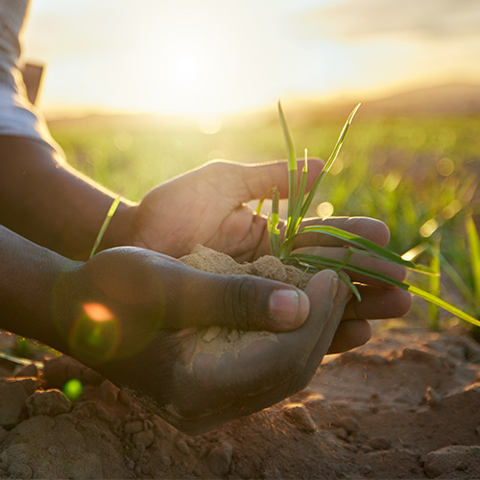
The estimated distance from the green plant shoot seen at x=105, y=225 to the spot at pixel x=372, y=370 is twenty-two centimetres.
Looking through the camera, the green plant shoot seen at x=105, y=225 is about forty-seven centimetres away.
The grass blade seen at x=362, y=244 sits forty-two centimetres from the camera.
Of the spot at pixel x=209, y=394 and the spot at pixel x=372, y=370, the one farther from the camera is the spot at pixel x=372, y=370.
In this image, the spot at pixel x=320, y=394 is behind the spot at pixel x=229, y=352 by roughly fourteen centimetres.
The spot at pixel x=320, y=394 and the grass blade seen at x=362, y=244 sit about thirteen centimetres from each other.
